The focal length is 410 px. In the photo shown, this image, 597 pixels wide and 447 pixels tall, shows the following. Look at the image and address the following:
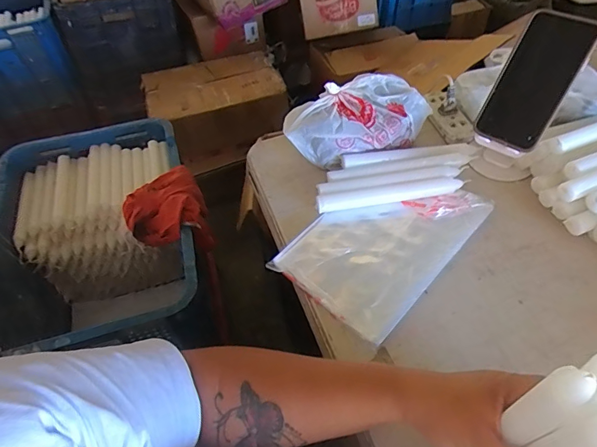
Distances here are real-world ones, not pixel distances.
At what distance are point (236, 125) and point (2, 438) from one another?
1252 millimetres

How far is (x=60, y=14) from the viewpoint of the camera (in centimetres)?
133.7

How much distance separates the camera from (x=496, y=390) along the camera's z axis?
0.968ft

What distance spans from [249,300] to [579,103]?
1024 millimetres

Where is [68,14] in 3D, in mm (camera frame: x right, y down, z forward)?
(-753, -683, 1352)

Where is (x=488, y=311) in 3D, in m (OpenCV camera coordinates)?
(0.208, 0.097, 0.452)

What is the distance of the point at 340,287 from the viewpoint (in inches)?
18.58

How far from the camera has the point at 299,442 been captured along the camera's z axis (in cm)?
35.2

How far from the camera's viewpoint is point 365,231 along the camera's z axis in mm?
523

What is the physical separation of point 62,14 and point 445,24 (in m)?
1.63

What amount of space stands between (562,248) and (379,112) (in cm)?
29.2

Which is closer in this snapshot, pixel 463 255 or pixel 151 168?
pixel 463 255

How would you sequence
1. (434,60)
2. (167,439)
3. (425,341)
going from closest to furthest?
(167,439) → (425,341) → (434,60)

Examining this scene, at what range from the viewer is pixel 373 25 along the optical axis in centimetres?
153.7

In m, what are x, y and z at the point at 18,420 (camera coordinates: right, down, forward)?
(-0.145, 0.102, 0.214)

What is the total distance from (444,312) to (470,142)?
303 millimetres

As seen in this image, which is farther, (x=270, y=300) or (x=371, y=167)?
(x=270, y=300)

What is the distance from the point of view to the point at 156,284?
40.39 inches

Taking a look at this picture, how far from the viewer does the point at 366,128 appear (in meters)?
0.57

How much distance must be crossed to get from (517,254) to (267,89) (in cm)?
106.7

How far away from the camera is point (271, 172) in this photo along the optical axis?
2.022ft

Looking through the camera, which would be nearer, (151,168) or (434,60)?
(151,168)

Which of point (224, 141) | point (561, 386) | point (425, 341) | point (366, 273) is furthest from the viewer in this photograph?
point (224, 141)
